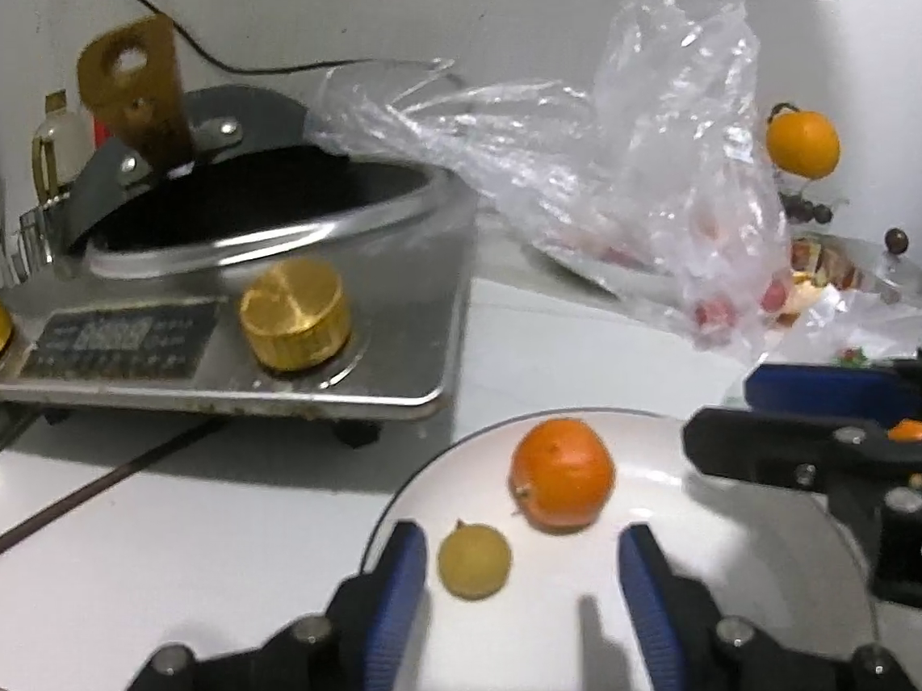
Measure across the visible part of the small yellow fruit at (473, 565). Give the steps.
Actual size ≈ 2.6 cm
Edge pixels: (469, 601), (478, 524)
Size in the image = sqrt((478 - 469)^2 + (601 - 524)^2) = 78 px
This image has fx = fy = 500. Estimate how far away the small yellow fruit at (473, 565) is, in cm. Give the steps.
Distance = focal length * actual size / size in the image = 500 * 2.6 / 78 = 16.7 cm
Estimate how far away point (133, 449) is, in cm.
20.8
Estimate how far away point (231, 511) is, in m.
0.19
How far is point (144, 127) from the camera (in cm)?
11.6
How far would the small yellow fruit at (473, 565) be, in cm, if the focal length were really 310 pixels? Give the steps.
Distance = focal length * actual size / size in the image = 310 * 2.6 / 78 = 10.3 cm
